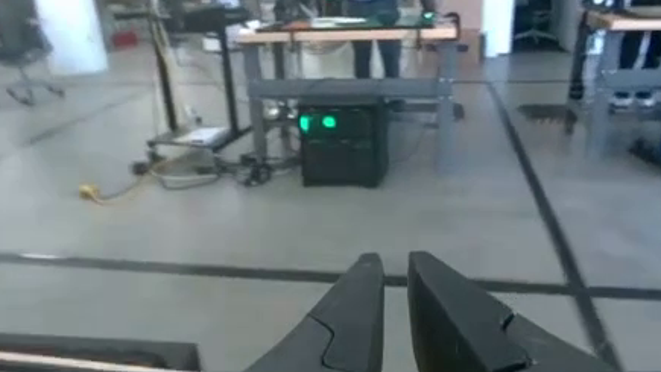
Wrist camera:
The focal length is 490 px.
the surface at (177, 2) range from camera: 2.9 metres
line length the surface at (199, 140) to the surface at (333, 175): 1.0 metres
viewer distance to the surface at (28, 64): 4.8 metres
